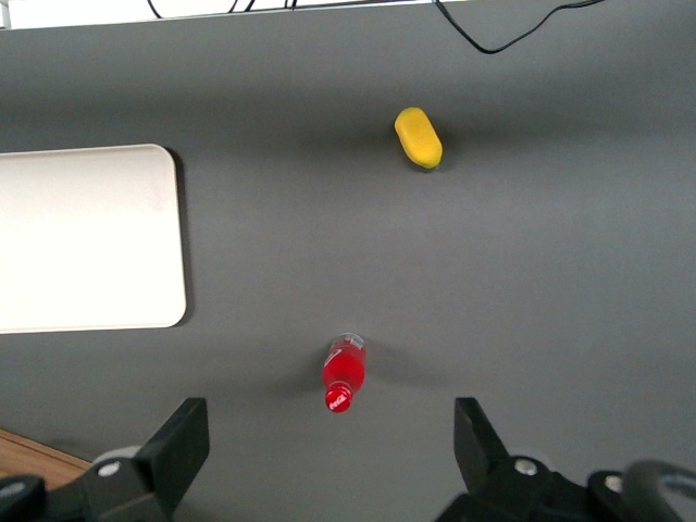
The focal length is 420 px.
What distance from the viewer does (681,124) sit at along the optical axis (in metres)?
0.58

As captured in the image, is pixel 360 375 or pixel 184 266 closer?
pixel 360 375

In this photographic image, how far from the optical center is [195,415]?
0.13m

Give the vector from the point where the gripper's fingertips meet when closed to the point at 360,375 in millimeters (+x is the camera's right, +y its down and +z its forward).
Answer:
(18, 83, 346)

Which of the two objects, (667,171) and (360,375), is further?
(667,171)

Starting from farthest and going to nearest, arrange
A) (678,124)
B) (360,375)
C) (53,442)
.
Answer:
(53,442)
(678,124)
(360,375)

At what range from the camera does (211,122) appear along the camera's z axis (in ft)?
1.97

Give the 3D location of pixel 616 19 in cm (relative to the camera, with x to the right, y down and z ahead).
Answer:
(36.0, -33.2, 56.9)

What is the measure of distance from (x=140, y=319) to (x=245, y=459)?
0.27 metres

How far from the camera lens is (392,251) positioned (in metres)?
0.61

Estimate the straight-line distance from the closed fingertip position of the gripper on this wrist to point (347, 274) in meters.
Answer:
0.46

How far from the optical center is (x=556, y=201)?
0.59 metres

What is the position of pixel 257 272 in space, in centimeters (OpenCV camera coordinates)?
(-14.1, 1.6, 61.5)

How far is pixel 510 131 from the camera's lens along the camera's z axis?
58.5cm

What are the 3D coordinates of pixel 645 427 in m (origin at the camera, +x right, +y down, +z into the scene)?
(0.432, 0.246, 0.613)

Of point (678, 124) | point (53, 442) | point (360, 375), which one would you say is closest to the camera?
point (360, 375)

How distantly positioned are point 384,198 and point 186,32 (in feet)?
1.21

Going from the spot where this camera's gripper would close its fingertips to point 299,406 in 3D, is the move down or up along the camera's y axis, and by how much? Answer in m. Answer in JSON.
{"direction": "down", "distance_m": 0.165}

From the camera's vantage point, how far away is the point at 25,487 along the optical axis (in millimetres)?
94

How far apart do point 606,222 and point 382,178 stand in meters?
0.32

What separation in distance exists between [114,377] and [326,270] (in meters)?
0.37

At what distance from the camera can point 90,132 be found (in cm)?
60.5

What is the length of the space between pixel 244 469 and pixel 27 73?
66.7cm

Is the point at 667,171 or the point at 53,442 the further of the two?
the point at 53,442

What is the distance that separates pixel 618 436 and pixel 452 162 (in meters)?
0.47

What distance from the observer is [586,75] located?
0.58 m

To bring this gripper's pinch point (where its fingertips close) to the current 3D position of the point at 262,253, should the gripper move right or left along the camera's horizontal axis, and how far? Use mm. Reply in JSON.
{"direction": "left", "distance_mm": 123}
